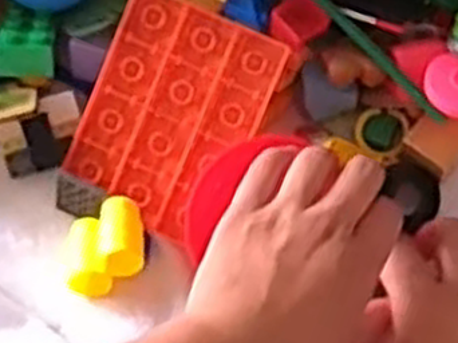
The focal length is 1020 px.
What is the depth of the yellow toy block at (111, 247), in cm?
55.6
